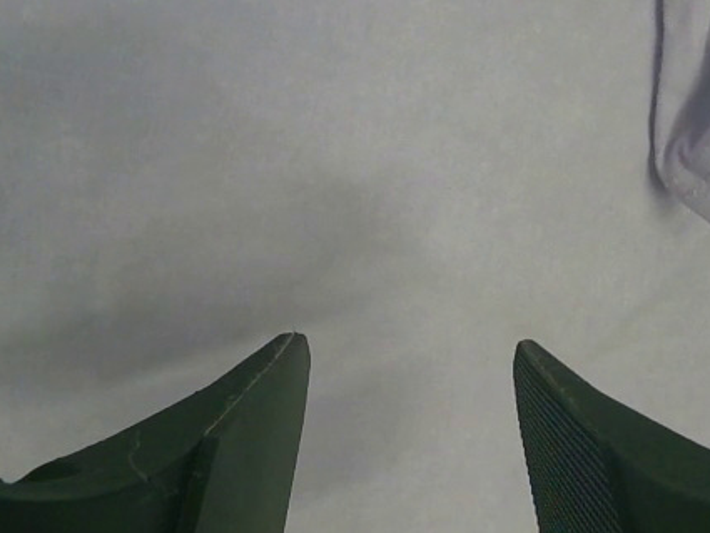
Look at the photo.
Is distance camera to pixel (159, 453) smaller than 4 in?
yes
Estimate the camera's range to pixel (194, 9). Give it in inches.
Around 6.3 in.
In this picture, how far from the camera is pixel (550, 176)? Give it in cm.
20.3 cm or so.
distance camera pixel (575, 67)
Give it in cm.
I'd say 19.3 cm.
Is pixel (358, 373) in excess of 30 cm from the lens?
no
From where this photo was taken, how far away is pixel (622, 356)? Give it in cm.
That's 23.7 cm.
